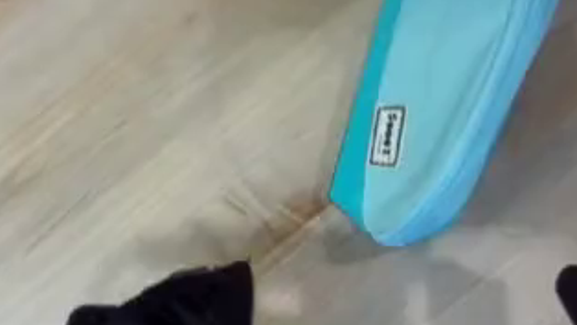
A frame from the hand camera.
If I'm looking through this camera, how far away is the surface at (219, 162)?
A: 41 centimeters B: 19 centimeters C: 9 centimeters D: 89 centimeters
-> A: 41 centimeters
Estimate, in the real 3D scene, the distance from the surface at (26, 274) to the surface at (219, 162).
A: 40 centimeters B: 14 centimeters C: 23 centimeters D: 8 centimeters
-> B: 14 centimeters
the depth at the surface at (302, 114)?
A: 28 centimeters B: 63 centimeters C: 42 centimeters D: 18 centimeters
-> C: 42 centimeters
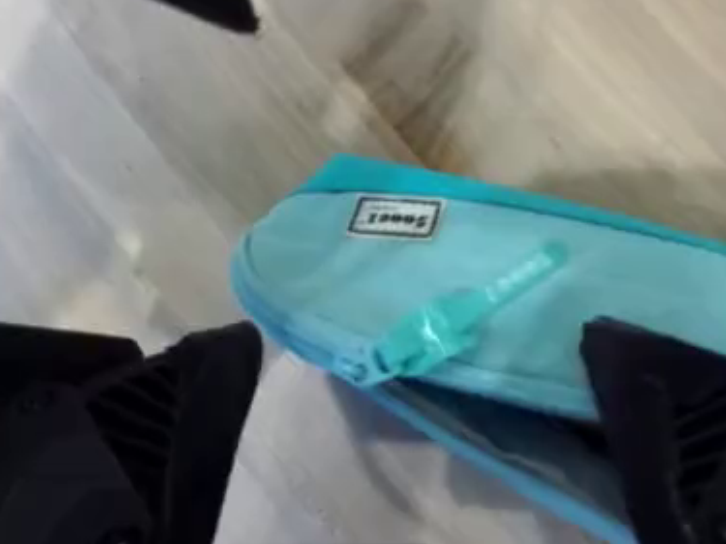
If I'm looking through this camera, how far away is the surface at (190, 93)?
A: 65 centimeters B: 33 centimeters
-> B: 33 centimeters
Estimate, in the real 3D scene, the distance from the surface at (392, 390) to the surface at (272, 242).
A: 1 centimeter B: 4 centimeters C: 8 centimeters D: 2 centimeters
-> C: 8 centimeters
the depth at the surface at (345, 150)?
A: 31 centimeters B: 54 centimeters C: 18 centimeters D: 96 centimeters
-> A: 31 centimeters
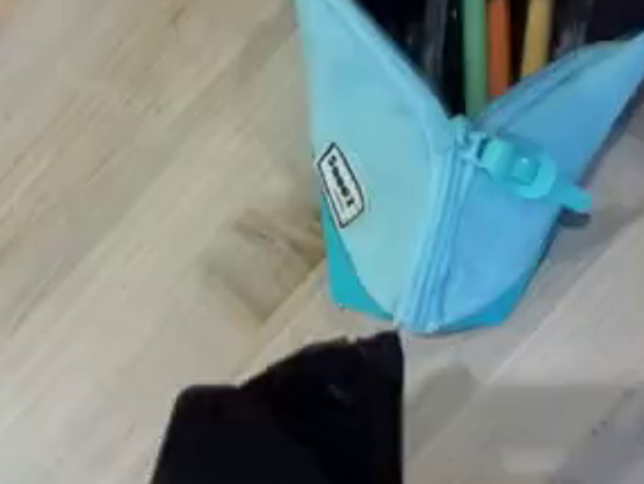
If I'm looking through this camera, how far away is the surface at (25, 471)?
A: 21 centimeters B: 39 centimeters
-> B: 39 centimeters
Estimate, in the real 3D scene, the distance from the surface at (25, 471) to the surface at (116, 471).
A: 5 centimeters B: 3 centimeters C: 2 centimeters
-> A: 5 centimeters
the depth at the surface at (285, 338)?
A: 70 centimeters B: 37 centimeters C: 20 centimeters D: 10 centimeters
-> B: 37 centimeters
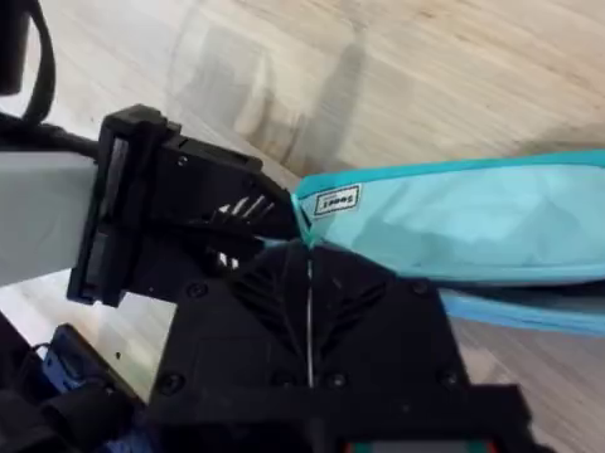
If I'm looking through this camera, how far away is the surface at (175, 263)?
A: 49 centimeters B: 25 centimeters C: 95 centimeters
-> B: 25 centimeters
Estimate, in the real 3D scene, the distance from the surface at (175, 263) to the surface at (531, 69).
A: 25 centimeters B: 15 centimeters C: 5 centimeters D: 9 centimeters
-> A: 25 centimeters
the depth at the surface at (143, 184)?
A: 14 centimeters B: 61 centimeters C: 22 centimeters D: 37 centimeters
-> C: 22 centimeters
